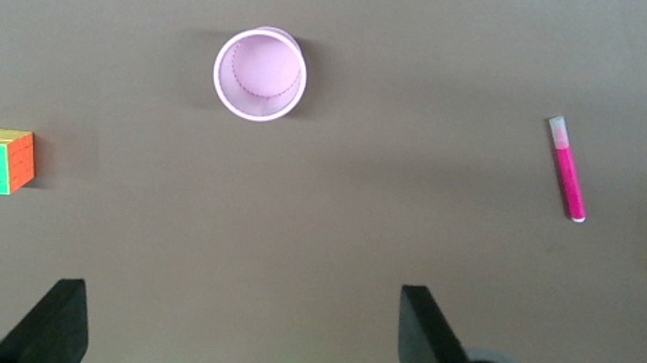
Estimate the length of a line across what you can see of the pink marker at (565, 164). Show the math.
Physical size: about 13.0 cm
Endpoints: (555, 116), (577, 221)
Apparent size = sqrt((577 - 555)^2 + (221 - 116)^2) = 107 px
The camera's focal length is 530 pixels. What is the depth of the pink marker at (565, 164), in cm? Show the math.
Distance from the camera = focal length * physical size / apparent size = 530 * 13.0 / 107 = 64.4 cm
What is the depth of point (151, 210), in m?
0.656
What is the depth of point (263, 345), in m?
0.691
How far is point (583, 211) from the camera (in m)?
0.621
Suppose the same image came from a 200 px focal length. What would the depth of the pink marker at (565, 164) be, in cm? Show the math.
Distance from the camera = focal length * physical size / apparent size = 200 * 13.0 / 107 = 24.3 cm
